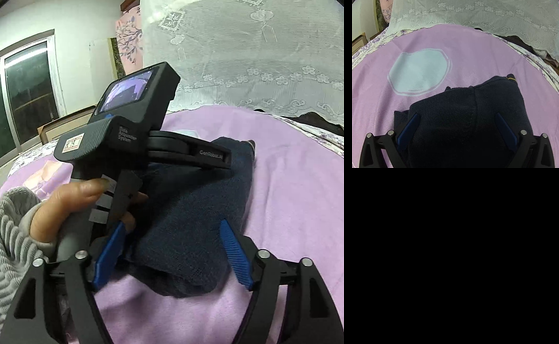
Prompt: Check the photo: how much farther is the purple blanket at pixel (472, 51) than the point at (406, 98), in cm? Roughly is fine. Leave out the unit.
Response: 12

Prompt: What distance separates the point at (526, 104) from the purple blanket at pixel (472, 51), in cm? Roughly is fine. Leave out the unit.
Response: 21

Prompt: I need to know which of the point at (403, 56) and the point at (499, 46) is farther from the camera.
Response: point at (499, 46)

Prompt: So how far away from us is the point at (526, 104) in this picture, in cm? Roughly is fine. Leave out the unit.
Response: 15

